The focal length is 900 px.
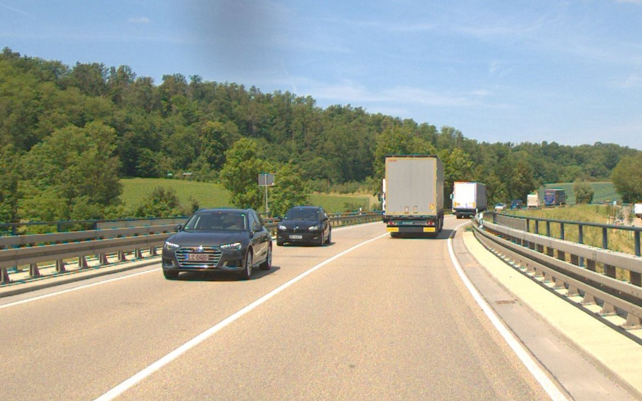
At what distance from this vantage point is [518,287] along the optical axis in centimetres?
1654

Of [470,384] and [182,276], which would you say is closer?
[470,384]

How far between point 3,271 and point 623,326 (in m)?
11.7

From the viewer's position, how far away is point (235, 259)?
19.6 meters

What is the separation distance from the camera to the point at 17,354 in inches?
382

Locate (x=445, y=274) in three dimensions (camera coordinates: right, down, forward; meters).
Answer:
(2.95, 1.68, 21.20)

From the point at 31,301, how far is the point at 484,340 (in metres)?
7.84

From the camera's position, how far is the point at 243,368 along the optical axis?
8.72 meters

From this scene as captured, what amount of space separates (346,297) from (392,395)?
8247 mm

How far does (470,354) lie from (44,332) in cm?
532

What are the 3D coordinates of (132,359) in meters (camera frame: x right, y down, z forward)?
(-1.89, 1.54, 9.30)

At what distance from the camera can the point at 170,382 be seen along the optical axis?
26.5 feet

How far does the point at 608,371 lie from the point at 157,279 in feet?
41.4

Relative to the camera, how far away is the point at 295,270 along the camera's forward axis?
22436mm

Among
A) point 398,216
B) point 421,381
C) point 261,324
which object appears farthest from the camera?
point 398,216

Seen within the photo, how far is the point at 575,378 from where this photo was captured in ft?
27.1

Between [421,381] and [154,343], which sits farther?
[154,343]

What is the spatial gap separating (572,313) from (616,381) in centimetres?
434

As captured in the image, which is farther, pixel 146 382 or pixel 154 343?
pixel 154 343

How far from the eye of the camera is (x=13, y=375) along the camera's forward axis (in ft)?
28.2

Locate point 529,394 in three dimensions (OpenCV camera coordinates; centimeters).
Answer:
(176, 156, 752)

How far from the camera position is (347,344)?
10.2 meters

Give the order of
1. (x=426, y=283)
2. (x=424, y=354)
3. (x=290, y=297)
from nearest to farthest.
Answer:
(x=424, y=354) → (x=290, y=297) → (x=426, y=283)
